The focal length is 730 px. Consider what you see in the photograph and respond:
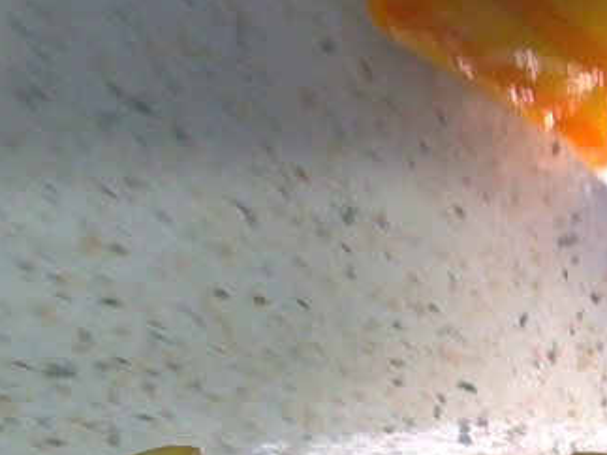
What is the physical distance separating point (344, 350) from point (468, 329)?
0.03 metres

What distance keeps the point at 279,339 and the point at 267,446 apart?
0.92 inches

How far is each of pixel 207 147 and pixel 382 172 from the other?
3.6 centimetres

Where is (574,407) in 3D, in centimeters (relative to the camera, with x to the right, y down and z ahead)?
(5.9, 3.9, 15.6)

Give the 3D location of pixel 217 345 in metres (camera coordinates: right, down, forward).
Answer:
(-0.018, 0.025, 0.156)

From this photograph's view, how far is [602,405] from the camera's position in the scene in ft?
0.51

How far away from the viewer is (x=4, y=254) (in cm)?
15.5

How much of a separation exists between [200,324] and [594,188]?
0.09 meters

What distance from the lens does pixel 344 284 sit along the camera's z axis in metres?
0.15

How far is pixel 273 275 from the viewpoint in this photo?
0.507 feet

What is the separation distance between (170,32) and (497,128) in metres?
0.07

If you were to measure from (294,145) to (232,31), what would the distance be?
0.03 meters

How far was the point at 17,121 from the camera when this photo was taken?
153mm

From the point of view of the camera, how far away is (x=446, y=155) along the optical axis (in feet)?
0.50

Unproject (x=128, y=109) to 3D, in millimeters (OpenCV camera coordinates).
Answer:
(-35, -24, 152)

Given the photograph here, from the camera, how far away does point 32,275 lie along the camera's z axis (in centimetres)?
15.5

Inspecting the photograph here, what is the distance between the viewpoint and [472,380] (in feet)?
0.51

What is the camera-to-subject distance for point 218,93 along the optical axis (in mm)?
152
